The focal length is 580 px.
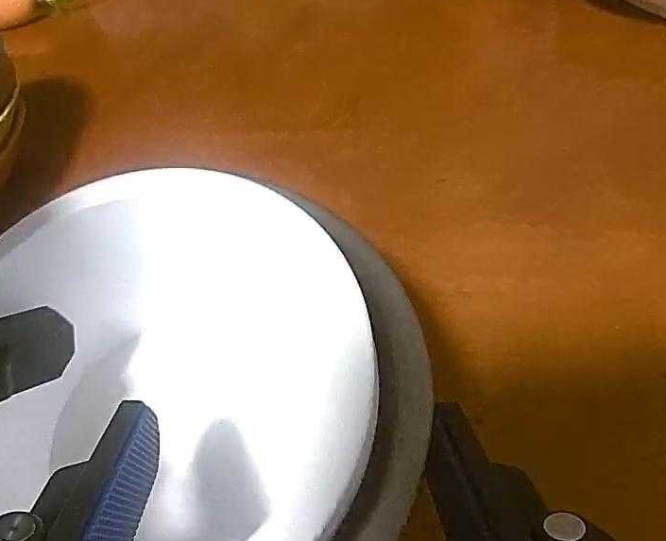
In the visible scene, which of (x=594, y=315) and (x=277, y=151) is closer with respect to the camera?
(x=594, y=315)

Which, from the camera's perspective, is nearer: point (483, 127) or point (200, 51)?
point (483, 127)

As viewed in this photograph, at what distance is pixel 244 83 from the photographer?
277 millimetres

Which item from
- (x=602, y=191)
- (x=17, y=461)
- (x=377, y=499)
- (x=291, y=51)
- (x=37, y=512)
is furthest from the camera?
(x=291, y=51)

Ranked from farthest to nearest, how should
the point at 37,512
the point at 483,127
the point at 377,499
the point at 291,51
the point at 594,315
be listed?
the point at 291,51, the point at 483,127, the point at 594,315, the point at 377,499, the point at 37,512

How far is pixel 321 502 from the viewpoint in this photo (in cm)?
8.8

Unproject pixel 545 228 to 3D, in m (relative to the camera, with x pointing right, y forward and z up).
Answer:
(0.075, 0.197, 0.015)

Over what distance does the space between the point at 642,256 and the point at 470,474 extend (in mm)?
131

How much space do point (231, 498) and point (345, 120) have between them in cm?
17.4

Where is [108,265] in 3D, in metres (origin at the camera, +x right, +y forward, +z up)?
(-0.056, 0.139, 0.001)

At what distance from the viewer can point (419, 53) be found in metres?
0.28

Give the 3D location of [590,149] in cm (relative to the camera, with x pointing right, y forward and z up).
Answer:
(10.6, 21.9, 4.9)

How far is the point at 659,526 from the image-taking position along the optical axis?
5.07 inches

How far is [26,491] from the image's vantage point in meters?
0.12

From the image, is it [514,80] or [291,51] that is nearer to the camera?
[514,80]

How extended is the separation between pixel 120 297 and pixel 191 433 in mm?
39

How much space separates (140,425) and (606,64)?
266 millimetres

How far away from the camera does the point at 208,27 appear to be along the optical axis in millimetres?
323

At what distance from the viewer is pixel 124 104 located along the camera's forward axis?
0.28 metres

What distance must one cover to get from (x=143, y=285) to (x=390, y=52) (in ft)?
0.65

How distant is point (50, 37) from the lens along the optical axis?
35.9 cm

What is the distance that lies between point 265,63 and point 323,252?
204mm

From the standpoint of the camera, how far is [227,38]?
311mm
